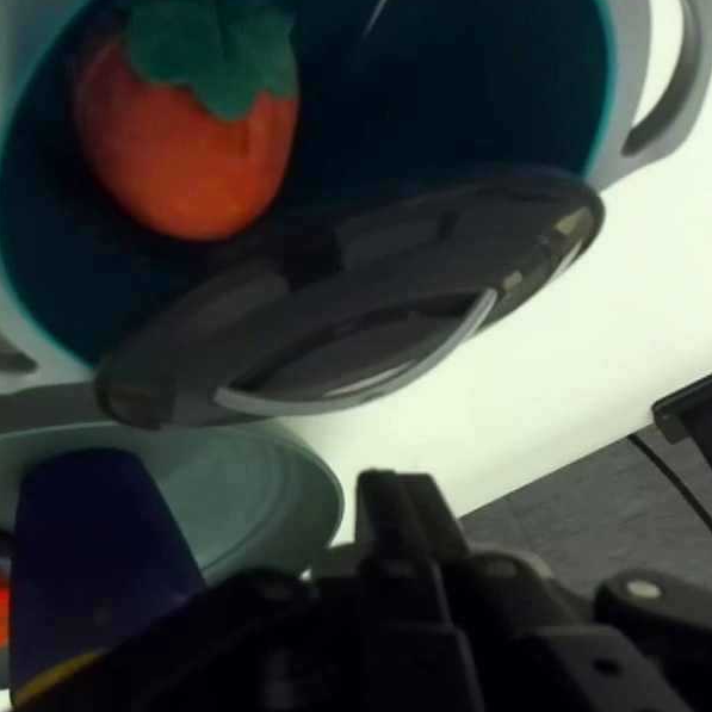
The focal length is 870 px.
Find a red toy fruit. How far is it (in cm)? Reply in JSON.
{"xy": [187, 142], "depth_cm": 17.8}
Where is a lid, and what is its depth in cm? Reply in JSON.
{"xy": [353, 296], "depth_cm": 15.6}
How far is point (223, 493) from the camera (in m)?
0.37
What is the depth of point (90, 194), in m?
0.21
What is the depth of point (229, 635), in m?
0.11
